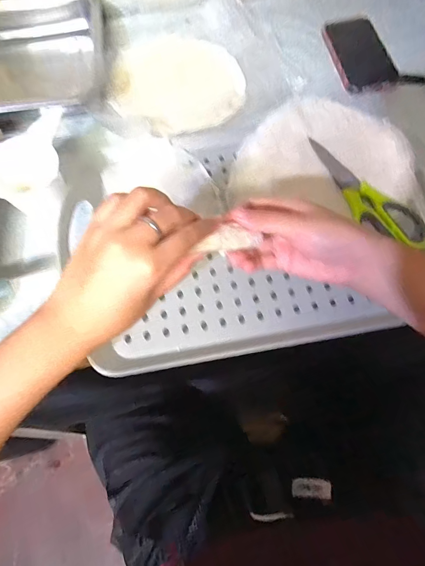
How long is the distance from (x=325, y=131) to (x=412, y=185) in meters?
0.135

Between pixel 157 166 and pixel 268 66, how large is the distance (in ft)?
0.821

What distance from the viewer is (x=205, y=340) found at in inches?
13.23

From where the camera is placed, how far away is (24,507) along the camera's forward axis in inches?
36.09

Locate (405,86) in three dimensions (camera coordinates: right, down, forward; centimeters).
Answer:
(28.7, -29.2, 46.4)

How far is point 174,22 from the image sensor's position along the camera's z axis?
1.761ft

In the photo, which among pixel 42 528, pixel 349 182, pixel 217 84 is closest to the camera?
pixel 349 182

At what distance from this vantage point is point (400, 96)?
44.9 cm

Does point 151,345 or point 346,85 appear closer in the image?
point 151,345

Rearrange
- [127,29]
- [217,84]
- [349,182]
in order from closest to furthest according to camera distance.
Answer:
[349,182] → [217,84] → [127,29]

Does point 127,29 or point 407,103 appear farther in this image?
point 127,29

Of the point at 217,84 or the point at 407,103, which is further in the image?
the point at 217,84

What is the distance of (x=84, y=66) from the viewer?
0.520 meters

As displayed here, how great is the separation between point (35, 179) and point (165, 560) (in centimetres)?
52.6

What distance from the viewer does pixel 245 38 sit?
50.3cm

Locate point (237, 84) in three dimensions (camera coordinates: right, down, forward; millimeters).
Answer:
(38, -307, 481)

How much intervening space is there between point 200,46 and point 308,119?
0.236 m

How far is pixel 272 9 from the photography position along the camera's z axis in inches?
20.88

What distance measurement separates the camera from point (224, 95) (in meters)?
0.477

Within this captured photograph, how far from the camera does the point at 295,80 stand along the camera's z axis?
1.517 feet

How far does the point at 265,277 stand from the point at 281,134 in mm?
211

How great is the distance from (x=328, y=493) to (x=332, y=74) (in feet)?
1.943

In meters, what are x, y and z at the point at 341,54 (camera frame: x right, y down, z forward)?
(0.206, -0.366, 0.498)
